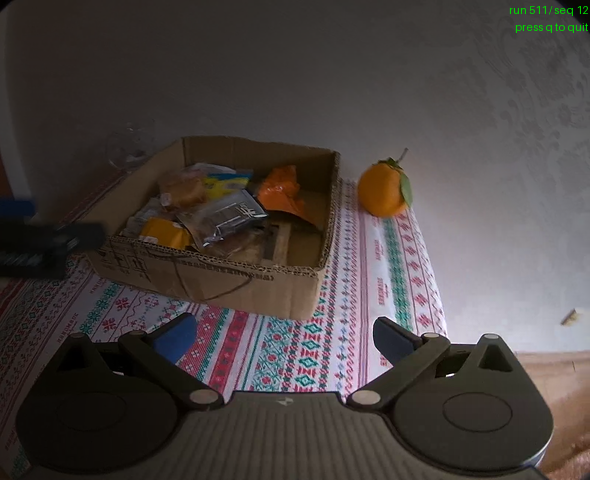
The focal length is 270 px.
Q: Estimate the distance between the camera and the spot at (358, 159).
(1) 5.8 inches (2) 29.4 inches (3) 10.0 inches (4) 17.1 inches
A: (4)
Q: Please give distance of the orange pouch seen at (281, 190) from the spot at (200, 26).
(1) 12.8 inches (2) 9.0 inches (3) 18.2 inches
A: (1)
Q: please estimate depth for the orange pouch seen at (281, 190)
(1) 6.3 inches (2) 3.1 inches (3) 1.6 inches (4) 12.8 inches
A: (4)
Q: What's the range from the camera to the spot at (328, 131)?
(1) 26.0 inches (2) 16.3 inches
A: (2)
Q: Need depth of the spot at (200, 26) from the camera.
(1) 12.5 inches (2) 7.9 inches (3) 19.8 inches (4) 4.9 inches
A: (1)
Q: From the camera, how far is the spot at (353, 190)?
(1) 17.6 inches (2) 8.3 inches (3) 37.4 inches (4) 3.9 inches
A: (1)
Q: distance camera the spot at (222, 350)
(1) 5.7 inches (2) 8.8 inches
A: (2)
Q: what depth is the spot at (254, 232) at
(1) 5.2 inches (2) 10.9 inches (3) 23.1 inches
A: (2)
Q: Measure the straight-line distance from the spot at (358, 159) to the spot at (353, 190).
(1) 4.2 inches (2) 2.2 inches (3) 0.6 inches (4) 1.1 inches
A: (2)
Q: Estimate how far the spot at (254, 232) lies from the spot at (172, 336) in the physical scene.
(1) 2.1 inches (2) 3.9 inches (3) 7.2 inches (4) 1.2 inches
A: (3)
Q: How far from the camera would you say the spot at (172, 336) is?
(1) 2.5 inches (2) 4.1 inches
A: (2)
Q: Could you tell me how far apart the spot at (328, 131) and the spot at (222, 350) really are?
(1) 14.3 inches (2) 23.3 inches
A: (1)
